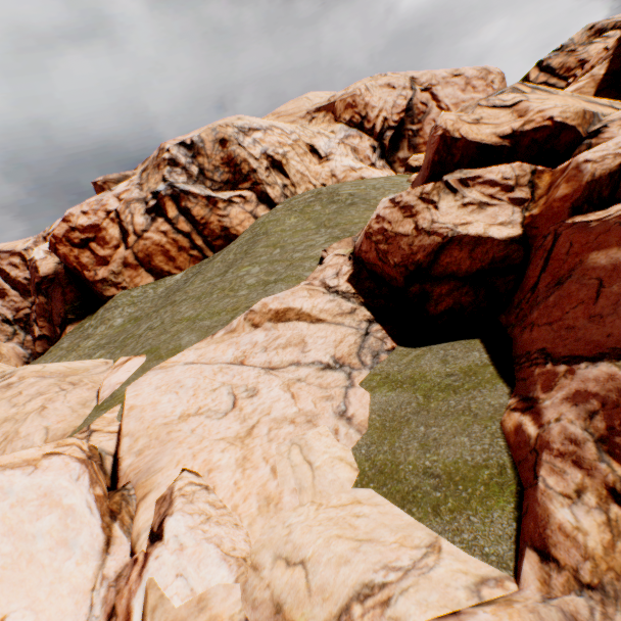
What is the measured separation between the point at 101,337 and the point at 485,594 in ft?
104

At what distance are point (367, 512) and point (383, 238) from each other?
8.70m

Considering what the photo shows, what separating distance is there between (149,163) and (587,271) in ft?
145

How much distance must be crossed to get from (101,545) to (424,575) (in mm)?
5388

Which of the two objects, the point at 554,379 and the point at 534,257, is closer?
the point at 554,379

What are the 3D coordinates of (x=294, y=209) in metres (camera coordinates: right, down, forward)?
(-1.66, -10.17, 32.81)

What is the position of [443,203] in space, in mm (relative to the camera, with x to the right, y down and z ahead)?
(4382, -3535, 10830)

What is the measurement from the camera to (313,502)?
6580 millimetres

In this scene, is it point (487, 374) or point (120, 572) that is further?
point (487, 374)

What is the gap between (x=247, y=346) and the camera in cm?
1185

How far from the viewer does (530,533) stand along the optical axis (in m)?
4.35

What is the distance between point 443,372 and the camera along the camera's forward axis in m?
8.77

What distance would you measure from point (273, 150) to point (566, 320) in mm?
38877

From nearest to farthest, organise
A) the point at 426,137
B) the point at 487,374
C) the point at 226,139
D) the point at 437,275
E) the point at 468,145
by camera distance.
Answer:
the point at 487,374 → the point at 437,275 → the point at 468,145 → the point at 226,139 → the point at 426,137

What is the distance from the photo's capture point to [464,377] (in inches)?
322

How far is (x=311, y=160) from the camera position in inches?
1696

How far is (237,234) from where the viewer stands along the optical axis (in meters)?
36.1

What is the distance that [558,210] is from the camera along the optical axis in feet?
26.3

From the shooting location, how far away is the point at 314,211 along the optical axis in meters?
30.2

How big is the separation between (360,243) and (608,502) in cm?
1099

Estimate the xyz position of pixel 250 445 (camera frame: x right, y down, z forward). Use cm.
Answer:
(-148, 330, 802)

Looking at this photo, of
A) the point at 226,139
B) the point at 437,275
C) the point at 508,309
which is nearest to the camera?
the point at 508,309

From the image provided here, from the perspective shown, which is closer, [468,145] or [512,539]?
[512,539]
